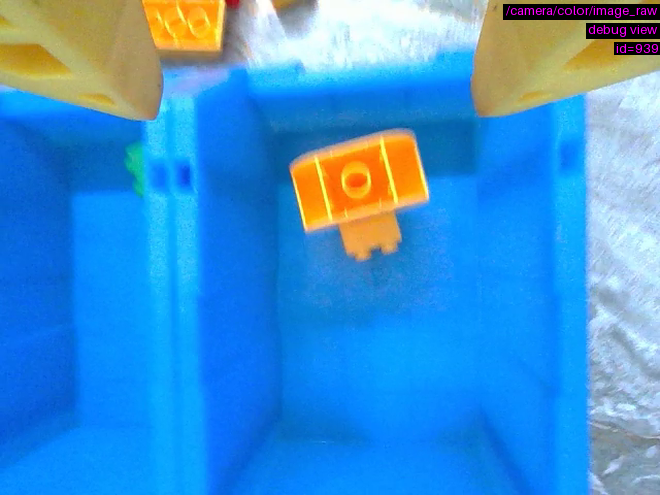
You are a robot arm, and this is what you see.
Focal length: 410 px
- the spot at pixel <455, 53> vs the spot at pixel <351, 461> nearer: the spot at pixel <455, 53>
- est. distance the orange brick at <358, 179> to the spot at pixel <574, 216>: 0.09 m
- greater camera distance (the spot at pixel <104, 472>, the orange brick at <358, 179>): the spot at pixel <104, 472>
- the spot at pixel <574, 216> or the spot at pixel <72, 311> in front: the spot at pixel <574, 216>
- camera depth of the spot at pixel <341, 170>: 0.19 m
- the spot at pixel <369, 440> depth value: 0.26 m
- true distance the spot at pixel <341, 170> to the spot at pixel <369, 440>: 0.18 m
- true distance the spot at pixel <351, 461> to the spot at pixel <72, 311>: 0.22 m
